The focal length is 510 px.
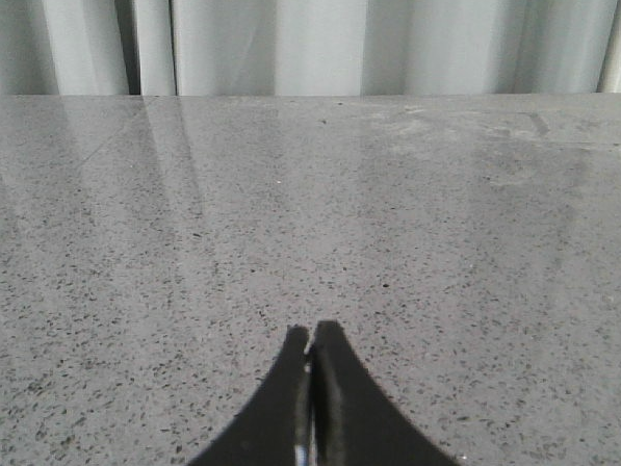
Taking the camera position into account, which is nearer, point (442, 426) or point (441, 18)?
point (442, 426)

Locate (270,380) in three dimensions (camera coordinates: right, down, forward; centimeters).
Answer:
(-0.7, 2.5, 8.9)

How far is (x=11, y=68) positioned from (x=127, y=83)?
5.74 inches

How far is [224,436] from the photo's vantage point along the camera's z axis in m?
0.073

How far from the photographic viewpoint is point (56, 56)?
0.635 meters

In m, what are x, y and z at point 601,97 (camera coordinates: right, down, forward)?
(0.355, -0.166, 0.626)

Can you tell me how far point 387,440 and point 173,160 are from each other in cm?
41.1

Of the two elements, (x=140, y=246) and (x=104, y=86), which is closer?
(x=140, y=246)

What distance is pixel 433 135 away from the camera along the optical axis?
50.5cm

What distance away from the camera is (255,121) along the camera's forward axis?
55.3 centimetres

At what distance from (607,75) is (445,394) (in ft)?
1.952

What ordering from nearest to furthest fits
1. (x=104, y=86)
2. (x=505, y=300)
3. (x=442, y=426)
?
(x=442, y=426) < (x=505, y=300) < (x=104, y=86)

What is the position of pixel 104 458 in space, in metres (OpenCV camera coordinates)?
(-0.073, 0.080, 0.185)

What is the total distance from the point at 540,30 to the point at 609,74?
0.337ft

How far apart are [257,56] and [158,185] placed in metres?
0.302

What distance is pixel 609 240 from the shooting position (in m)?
0.319

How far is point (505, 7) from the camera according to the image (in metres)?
0.597

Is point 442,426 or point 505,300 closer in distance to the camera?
point 442,426

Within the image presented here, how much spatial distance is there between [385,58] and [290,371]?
60.1 cm

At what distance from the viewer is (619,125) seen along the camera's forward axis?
527 mm

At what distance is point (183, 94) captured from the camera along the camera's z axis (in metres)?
0.642

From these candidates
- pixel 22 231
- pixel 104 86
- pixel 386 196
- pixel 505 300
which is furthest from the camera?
pixel 104 86

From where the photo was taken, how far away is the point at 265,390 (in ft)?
0.280
